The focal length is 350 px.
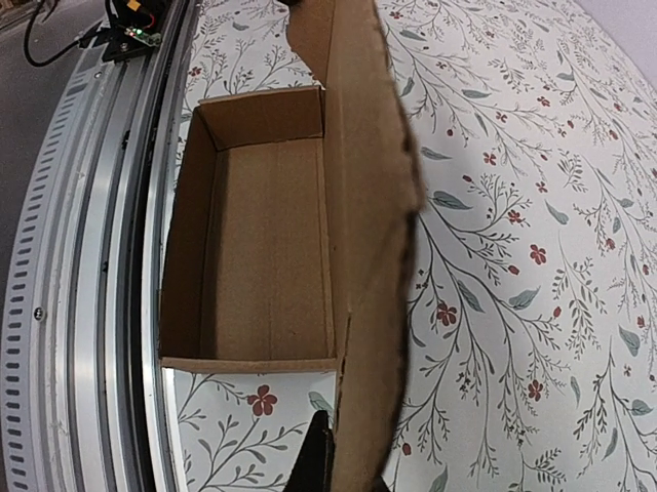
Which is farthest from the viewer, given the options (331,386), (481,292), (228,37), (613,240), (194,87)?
(228,37)

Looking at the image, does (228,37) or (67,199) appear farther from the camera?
(228,37)

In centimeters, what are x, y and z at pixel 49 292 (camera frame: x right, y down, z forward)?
(-22.3, 3.9, 21.5)

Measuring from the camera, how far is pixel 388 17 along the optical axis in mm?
365

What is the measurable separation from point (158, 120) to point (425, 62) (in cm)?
27.8

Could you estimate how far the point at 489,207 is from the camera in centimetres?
25.9

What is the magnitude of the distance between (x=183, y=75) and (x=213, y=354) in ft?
0.914

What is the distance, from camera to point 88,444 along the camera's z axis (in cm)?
17.4

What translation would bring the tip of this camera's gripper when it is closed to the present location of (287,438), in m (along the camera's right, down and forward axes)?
(-0.027, 0.065, 0.096)

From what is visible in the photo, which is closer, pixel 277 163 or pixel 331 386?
pixel 331 386

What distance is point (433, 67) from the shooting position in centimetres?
32.7

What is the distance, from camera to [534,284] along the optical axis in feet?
0.765

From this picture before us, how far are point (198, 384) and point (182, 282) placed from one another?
0.218 feet

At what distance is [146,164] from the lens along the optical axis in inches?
10.64

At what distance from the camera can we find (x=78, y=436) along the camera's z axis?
0.175 m

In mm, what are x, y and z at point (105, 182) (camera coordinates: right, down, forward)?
(-195, -53, 258)

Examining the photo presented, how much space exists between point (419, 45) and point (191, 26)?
0.277 m

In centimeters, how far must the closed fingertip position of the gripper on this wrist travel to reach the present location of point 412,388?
12.8

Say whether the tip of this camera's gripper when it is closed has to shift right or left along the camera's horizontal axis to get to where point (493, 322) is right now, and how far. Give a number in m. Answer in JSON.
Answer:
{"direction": "right", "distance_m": 0.112}

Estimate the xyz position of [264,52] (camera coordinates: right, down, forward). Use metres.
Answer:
(-0.069, -0.201, 0.327)

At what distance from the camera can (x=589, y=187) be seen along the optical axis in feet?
0.899

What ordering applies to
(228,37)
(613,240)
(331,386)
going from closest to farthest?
1. (331,386)
2. (613,240)
3. (228,37)

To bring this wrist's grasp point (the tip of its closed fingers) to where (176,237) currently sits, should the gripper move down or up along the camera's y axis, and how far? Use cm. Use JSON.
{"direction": "up", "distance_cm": 5.7}

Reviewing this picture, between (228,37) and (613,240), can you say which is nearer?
(613,240)

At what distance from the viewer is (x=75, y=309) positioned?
21.3 centimetres

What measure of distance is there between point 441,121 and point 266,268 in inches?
7.97

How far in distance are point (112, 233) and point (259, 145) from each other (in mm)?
138
